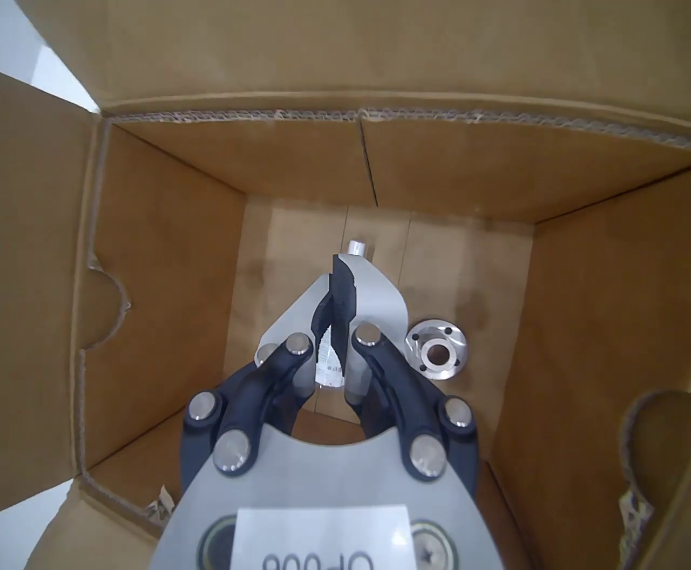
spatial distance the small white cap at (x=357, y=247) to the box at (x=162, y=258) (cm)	16.0
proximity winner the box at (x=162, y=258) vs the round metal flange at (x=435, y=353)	box
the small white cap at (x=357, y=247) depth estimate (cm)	24.0
